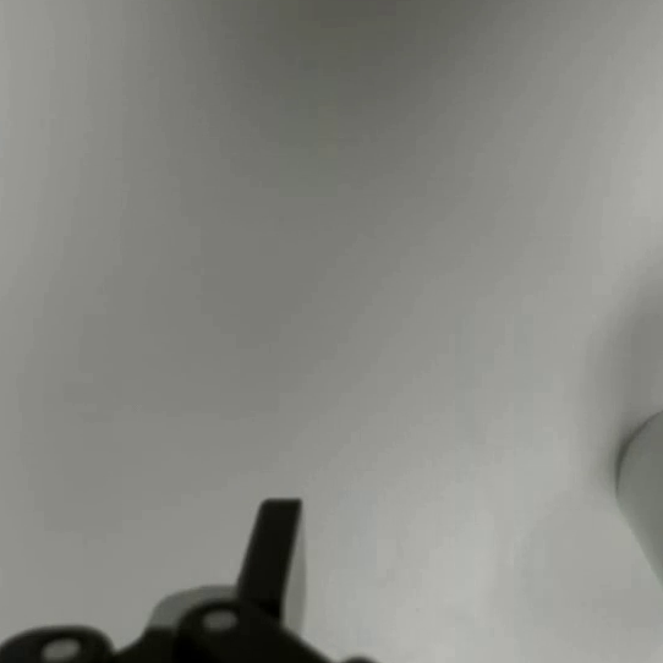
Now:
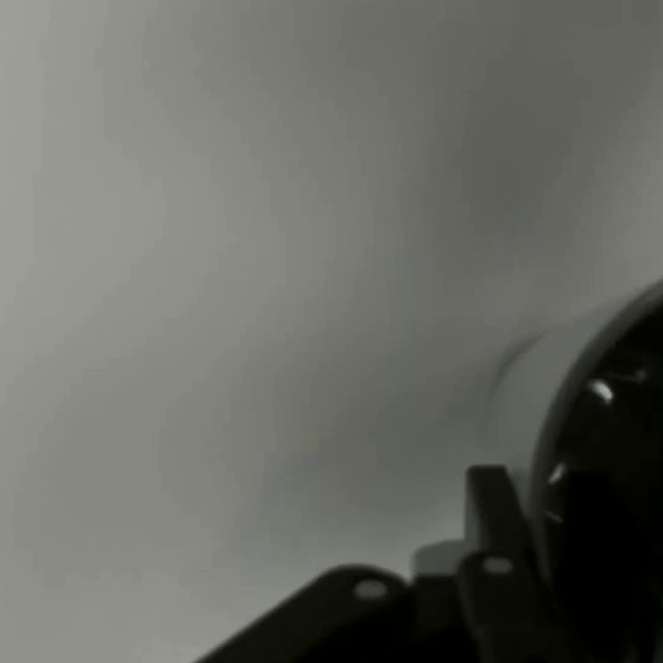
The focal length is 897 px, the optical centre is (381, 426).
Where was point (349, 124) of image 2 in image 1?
[427, 332]
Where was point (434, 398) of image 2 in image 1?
[541, 495]
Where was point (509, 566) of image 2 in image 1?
on the gripper
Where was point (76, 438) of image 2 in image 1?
[309, 591]
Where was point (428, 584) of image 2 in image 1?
on the gripper
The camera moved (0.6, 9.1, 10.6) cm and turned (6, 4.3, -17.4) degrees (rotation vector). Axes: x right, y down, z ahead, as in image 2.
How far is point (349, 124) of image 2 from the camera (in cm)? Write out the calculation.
Same point in image 1: (427, 332)
Lens distortion: small
Without the rotation = (427, 332) rotated by (-6, -4.3, 17.4) degrees = (372, 433)
Shift in y = 433 - 124 = 309 px
Pixels from centre = 433 - 426 = 7 px
Depth = (focal length * move down - pixels from centre * move ahead) / shift = (897 * 9.1 - 7 * 10.6) / 309 = (8162.7 - 74.2) / 309 = 8088.5 / 309 = 26.2 cm
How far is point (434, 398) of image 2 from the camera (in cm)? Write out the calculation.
Same point in image 1: (541, 495)
Lens distortion: small
Without the rotation = (541, 495) rotated by (-6, -4.3, 17.4) degrees = (433, 623)
Shift in y = 623 - 398 = 225 px
Pixels from centre = 623 - 426 = 197 px
Depth = (focal length * move down - pixels from centre * move ahead) / shift = (897 * 9.1 - 197 * 10.6) / 225 = (8162.7 - 2088.2) / 225 = 6074.5 / 225 = 27.0 cm
